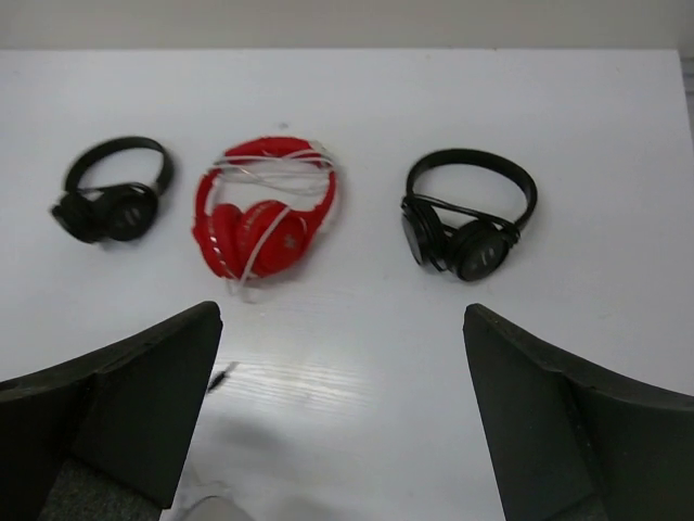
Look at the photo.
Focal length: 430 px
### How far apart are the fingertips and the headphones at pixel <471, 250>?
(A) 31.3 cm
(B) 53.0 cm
A

